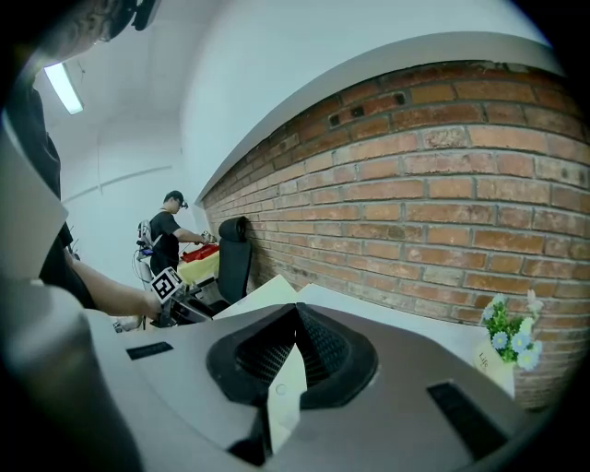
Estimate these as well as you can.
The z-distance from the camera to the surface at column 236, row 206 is 103.7 centimeters.
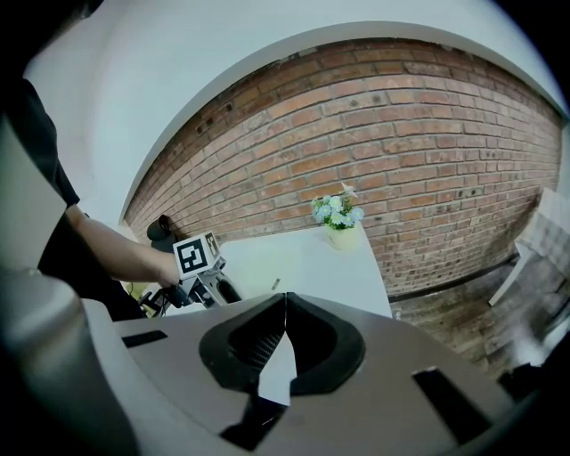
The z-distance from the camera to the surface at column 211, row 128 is 49.1 centimeters.
